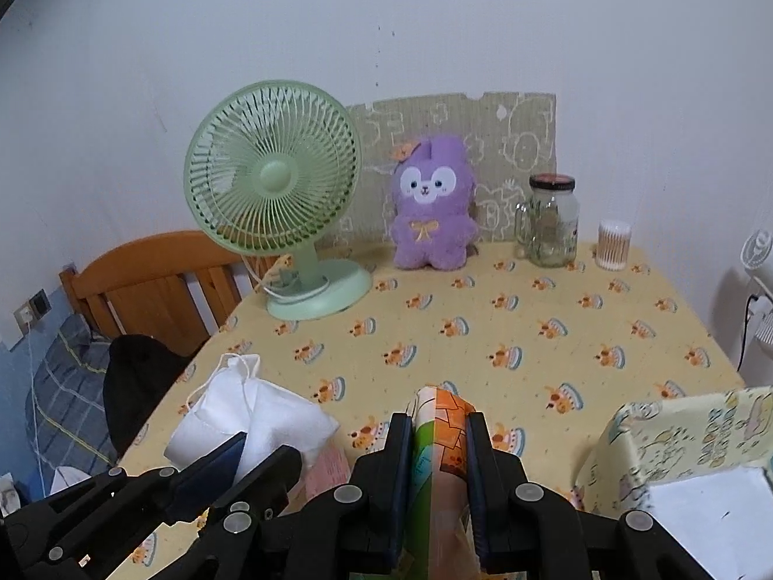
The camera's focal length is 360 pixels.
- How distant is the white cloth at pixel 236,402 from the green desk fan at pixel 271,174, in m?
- 0.281 metres.
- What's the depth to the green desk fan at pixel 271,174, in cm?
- 33.2 centimetres.
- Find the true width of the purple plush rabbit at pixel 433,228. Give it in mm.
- 122 millimetres.
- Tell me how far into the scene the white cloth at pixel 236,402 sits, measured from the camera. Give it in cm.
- 15.9 centimetres.
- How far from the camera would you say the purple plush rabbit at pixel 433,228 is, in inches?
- 21.2 inches.
